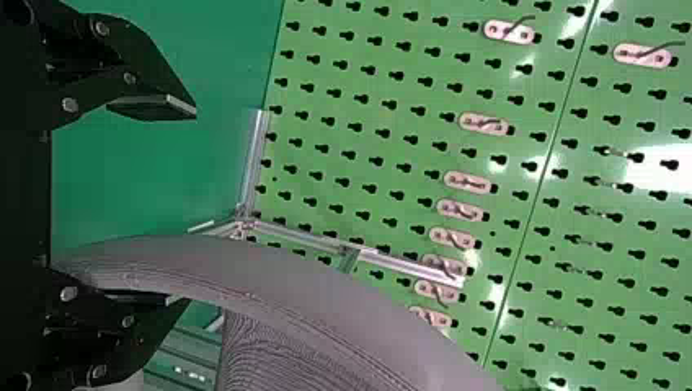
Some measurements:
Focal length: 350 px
Q1. What's nearer the camera in this picture, pixel <624, 321> or pixel <185, 136>?
A1. pixel <185, 136>

Q2. What's nearer the camera in this picture, pixel <513, 108> or pixel <106, 230>?
A2. pixel <106, 230>

Q3. How far apart, point to point, are pixel <106, 230> and pixel <240, 142>?
A3. 27.0 centimetres

Q4. Are the camera and pixel <510, 321> less than 100 centimetres apart?
A4. yes

Q5. Estimate the distance between the camera and pixel <547, 204>.
A5. 56.6 centimetres

Q6. Could you estimate how far pixel <240, 142> is from the camera?
A6. 60.0 centimetres

